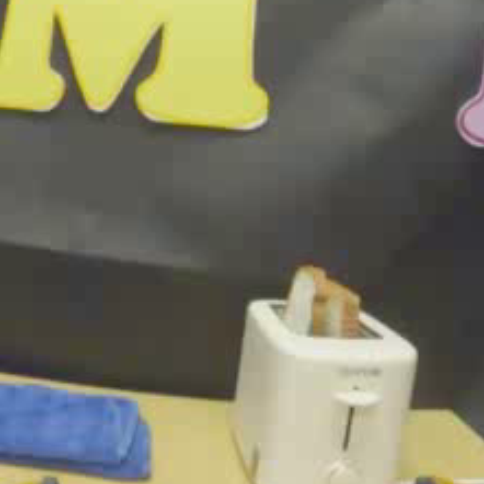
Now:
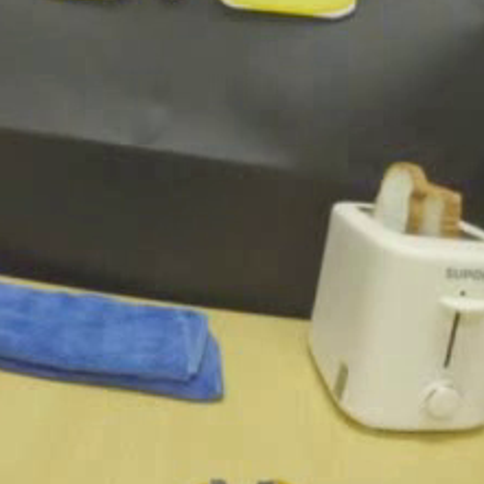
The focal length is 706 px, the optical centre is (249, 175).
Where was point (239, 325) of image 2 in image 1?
[169, 409]
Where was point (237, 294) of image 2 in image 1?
[168, 380]
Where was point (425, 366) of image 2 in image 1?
[326, 450]
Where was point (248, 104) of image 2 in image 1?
[170, 207]
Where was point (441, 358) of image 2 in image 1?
[339, 442]
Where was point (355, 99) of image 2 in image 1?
[268, 204]
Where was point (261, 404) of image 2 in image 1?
[185, 481]
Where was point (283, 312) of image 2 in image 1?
[211, 395]
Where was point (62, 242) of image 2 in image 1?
[6, 334]
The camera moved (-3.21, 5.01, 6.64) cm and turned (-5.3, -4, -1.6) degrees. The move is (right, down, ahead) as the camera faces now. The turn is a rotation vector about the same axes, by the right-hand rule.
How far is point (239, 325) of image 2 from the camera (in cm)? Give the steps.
Same point in image 1: (169, 409)
Lens distortion: too large to triangulate
Depth by eye ≈ 73.1 cm
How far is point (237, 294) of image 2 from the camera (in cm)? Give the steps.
Same point in image 1: (168, 380)
Lens distortion: too large to triangulate
Depth by eye ≈ 76.6 cm
